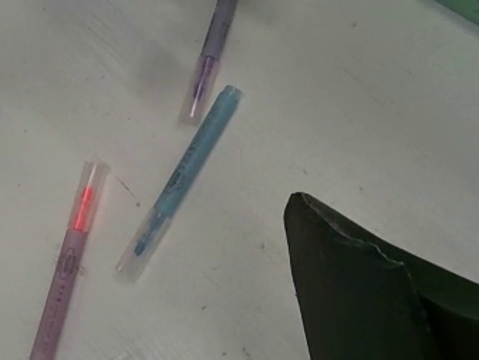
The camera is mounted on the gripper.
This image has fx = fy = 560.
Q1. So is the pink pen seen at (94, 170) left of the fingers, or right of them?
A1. left

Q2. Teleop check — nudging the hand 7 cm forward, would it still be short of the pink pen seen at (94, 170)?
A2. Yes.

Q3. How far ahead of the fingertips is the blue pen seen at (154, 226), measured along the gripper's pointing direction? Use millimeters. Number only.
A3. 75

